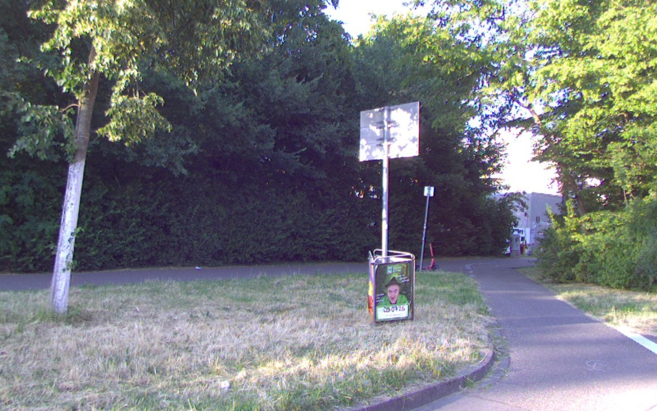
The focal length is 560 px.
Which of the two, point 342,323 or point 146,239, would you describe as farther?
point 146,239

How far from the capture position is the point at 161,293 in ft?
33.6

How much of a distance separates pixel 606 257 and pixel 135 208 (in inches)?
541

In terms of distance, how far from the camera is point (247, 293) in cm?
1104

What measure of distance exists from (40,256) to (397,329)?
11.3 metres

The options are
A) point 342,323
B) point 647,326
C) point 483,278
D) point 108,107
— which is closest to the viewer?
point 108,107

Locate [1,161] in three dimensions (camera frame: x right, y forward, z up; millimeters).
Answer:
(-8785, 14045, 1174)

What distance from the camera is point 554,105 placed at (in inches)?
796

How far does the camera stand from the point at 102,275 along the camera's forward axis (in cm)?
1413

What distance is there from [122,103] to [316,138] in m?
14.5

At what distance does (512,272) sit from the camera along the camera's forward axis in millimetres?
21579

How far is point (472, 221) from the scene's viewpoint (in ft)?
113

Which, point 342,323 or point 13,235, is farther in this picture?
point 13,235

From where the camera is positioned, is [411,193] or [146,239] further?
[411,193]

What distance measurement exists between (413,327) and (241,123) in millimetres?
13806

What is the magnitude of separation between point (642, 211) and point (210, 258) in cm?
1287

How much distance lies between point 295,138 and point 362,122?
1155 centimetres

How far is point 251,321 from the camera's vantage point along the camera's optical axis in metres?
8.09

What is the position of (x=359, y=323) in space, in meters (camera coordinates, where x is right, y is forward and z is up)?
(0.44, 8.22, -1.65)

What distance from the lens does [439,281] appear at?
1533cm

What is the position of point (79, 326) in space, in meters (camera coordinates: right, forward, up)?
(-3.11, 6.58, -1.45)

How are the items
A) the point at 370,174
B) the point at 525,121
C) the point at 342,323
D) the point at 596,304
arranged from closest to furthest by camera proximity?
the point at 342,323
the point at 596,304
the point at 525,121
the point at 370,174

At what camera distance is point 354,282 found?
13.5 meters
